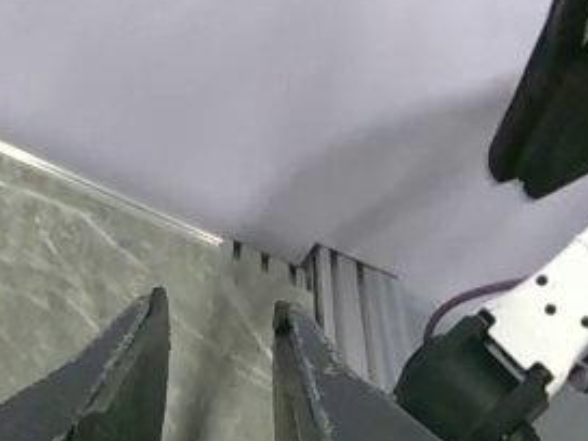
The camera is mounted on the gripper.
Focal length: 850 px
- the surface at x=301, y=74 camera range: 74.6 cm.
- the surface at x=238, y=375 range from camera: 62.9 cm.
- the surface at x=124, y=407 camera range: 9.6 cm.
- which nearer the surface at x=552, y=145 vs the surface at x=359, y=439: The surface at x=359, y=439.
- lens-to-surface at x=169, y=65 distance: 73.7 cm.
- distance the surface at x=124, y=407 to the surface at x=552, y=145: 15.3 cm.
